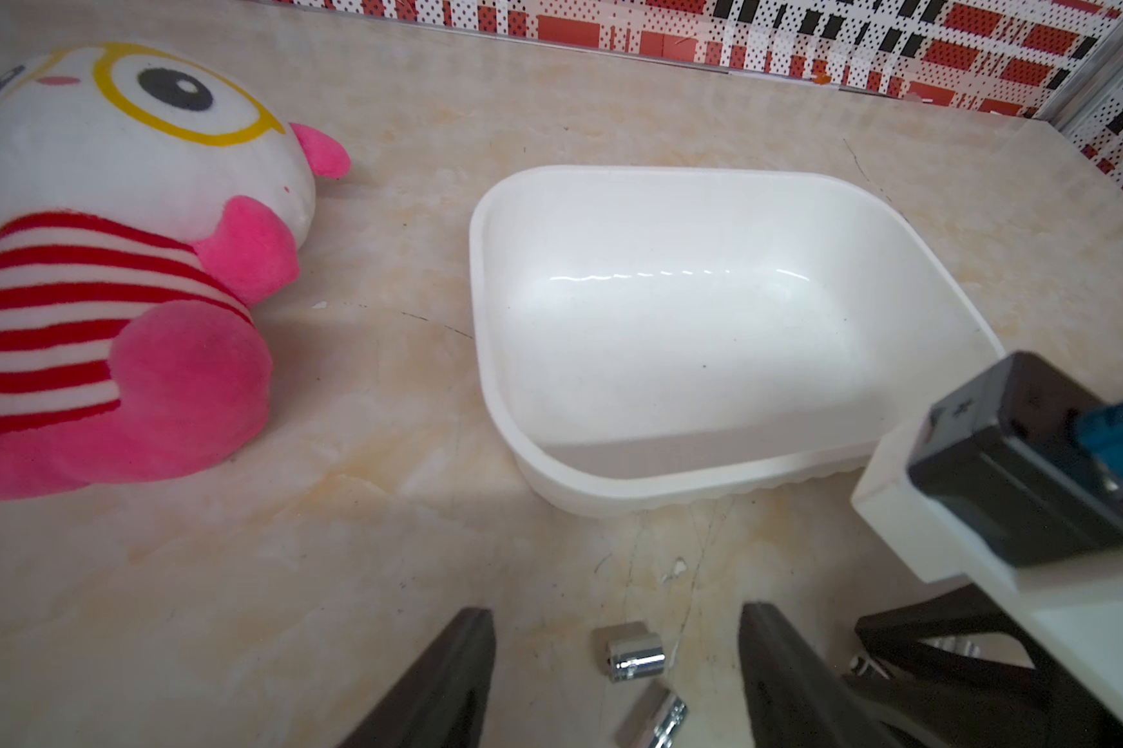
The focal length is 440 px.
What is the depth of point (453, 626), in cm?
8.4
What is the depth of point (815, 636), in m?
0.192
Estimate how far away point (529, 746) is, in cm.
15.5
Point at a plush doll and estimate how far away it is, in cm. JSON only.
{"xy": [154, 186], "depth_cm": 15.5}
